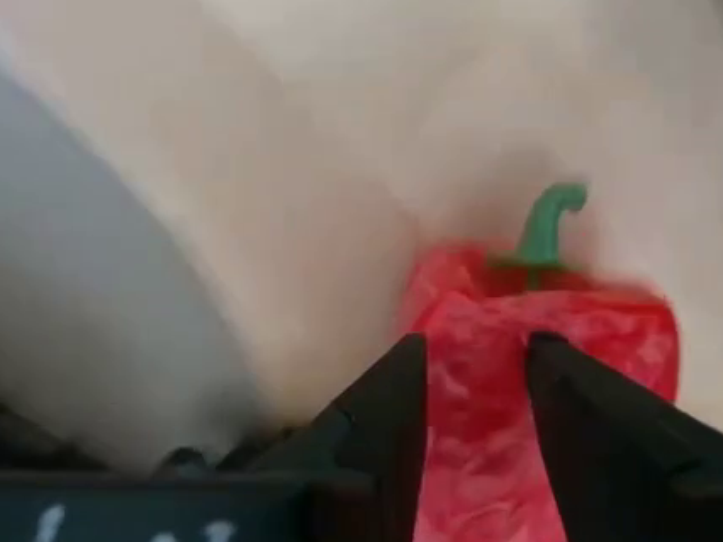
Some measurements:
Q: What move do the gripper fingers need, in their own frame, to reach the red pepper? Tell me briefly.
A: 0.3 cm right, 0.9 cm up and 1.2 cm forward.
